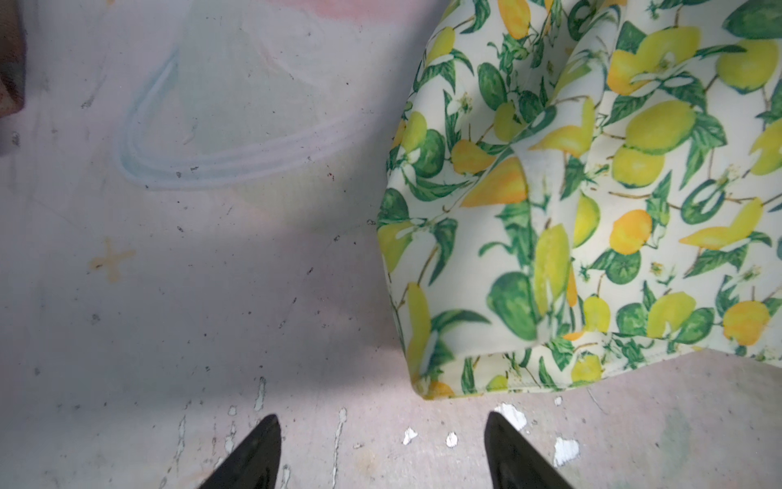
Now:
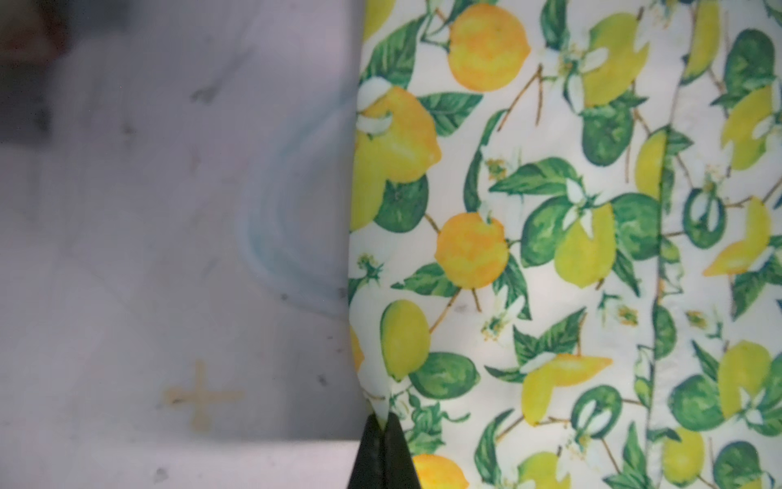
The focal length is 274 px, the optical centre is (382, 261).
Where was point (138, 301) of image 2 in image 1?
[68, 213]
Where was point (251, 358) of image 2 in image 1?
[136, 227]
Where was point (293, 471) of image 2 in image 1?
[178, 295]
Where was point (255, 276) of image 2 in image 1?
[127, 180]
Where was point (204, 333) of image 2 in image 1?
[106, 220]
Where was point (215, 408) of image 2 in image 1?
[121, 264]
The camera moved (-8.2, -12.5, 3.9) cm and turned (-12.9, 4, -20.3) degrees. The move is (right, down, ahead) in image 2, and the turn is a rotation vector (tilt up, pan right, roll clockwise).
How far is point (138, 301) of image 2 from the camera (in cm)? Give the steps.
In image 1: (68, 213)
Lens distortion: small
With the camera's turn undone = (68, 213) rotated by (12.9, -4, 20.3) degrees = (32, 0)
Disparity in y = 0 - 301 = -301 px
Pixels from centre = 0 - 261 = -261 px
Depth = (focal length * move down - pixels from centre * move ahead) / disparity = (274 * (-12.5) - (-261) * 3.9) / (-301) = (-3425 - (-1017.9)) / (-301) = -2407.1 / (-301) = 8.0 cm
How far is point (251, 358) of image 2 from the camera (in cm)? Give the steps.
In image 1: (136, 227)
Lens distortion: small
With the camera's turn undone = (136, 227) rotated by (12.9, -4, 20.3) degrees = (116, 53)
Disparity in y = 53 - 358 = -305 px
Pixels from centre = 53 - 261 = -208 px
Depth = (focal length * move down - pixels from centre * move ahead) / disparity = (274 * (-12.5) - (-208) * 3.9) / (-305) = (-3425 - (-811.2)) / (-305) = -2613.8 / (-305) = 8.6 cm
